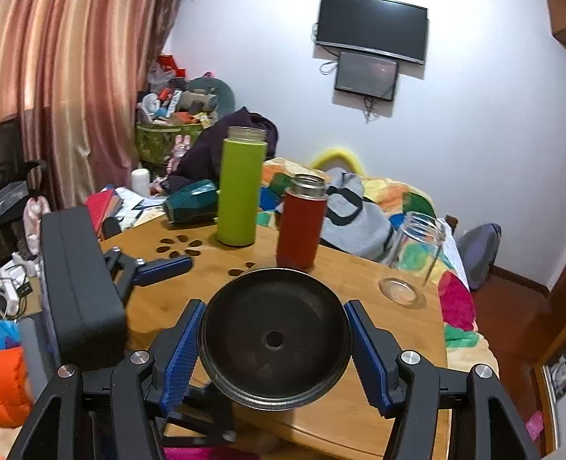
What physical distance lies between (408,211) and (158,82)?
2.075 metres

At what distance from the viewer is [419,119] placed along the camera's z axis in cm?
148.5

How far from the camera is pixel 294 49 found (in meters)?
1.581

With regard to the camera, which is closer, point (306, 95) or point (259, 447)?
point (259, 447)

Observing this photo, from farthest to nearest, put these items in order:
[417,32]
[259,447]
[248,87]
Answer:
1. [248,87]
2. [417,32]
3. [259,447]

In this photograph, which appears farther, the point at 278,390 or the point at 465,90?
the point at 465,90

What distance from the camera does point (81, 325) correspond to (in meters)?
0.065

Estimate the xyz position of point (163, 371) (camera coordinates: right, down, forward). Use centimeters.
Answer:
(-3.6, 4.3, 6.7)

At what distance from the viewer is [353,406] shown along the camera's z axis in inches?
7.47

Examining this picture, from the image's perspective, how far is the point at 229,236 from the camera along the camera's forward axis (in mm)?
404

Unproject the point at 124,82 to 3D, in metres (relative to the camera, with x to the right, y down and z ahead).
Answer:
(-1.162, -1.111, 1.492)

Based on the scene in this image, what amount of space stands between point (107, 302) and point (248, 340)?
6.2cm

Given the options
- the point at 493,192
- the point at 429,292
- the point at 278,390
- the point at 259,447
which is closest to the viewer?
the point at 278,390

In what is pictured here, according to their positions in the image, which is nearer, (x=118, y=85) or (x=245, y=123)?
(x=245, y=123)

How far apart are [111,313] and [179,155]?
4.262ft

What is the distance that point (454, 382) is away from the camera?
0.063 metres

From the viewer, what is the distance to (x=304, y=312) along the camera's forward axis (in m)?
0.114

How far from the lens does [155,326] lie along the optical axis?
0.236 metres

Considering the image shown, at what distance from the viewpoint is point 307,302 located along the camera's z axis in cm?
11.5

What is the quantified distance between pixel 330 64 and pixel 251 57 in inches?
23.87

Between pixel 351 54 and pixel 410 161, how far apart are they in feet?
2.699

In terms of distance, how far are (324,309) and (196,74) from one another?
2.372 m

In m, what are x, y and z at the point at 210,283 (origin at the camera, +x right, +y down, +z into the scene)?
(-0.091, 0.067, 0.318)
